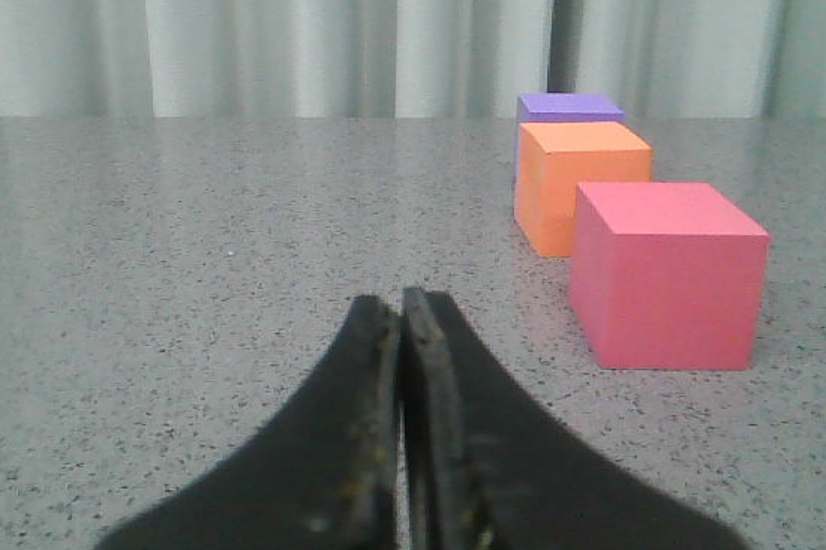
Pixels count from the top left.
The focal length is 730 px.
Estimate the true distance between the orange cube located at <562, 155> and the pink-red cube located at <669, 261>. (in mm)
~111mm.
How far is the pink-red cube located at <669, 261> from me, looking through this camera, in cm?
~29cm.
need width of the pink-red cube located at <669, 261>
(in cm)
~8cm.
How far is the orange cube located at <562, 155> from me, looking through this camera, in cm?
~39cm.
